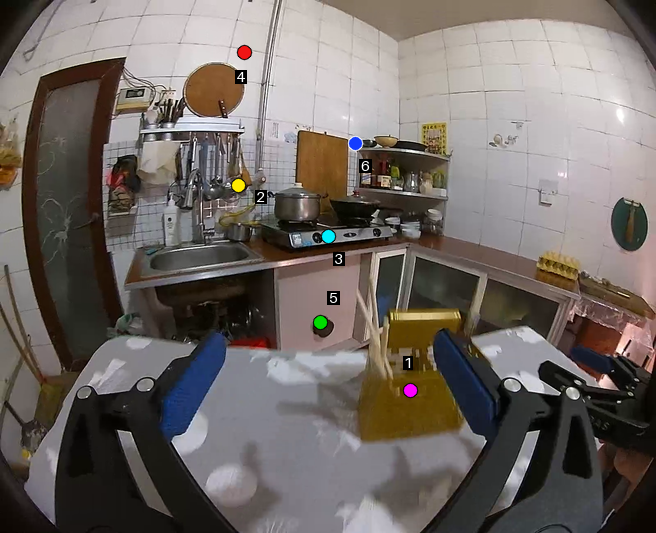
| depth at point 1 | 24.7 cm |
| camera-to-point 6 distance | 183.0 cm |
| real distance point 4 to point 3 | 130.3 cm |
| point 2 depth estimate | 133.1 cm |
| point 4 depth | 112.1 cm |
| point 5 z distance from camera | 134.2 cm |
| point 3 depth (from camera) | 124.7 cm |
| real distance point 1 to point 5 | 111.8 cm |
